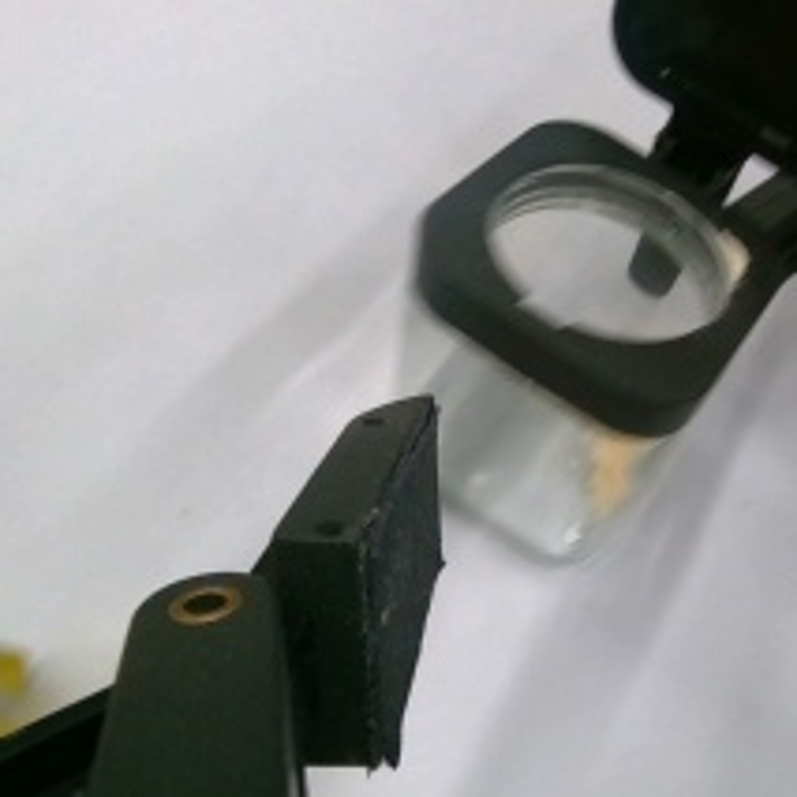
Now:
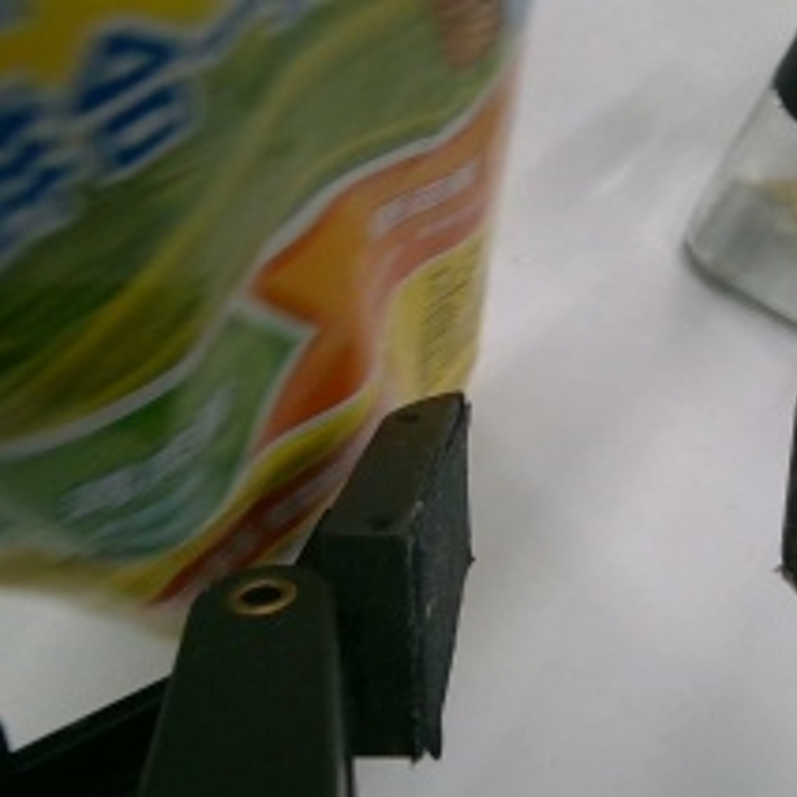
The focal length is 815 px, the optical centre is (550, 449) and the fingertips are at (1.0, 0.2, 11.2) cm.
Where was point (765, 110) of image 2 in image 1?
[416, 308]
